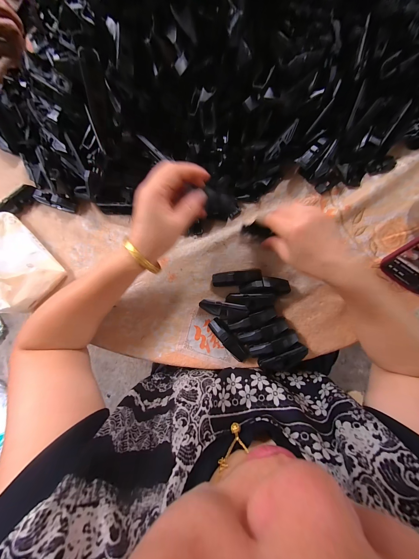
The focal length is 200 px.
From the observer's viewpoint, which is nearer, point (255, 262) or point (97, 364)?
point (255, 262)

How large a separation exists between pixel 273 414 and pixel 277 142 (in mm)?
368

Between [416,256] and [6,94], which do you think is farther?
[6,94]

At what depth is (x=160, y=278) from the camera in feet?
1.075

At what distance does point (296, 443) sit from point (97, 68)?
0.477 m

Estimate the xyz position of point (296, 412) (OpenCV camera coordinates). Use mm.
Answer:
(109, 165, 254)

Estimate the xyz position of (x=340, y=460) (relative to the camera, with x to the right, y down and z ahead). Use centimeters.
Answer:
(13.6, 18.9, 21.4)

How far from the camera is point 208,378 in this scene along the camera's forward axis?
11.73 inches

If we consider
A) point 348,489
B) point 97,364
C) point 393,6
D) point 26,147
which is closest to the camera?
point 348,489

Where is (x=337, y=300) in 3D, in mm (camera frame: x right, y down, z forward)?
(195, 32, 311)

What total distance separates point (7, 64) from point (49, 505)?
62.5cm

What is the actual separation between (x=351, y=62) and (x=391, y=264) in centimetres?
27.4

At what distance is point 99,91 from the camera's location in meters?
0.251

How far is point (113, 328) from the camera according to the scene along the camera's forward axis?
12.76 inches

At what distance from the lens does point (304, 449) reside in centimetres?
21.8

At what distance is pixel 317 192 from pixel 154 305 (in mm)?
314

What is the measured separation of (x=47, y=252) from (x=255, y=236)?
0.334 meters

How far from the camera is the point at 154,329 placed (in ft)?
1.053

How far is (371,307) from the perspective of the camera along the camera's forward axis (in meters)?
0.271

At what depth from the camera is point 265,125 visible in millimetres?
286

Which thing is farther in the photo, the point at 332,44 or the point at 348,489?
the point at 332,44

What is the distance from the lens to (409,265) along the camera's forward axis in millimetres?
285

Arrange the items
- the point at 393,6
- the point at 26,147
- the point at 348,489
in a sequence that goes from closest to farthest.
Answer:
the point at 348,489, the point at 393,6, the point at 26,147
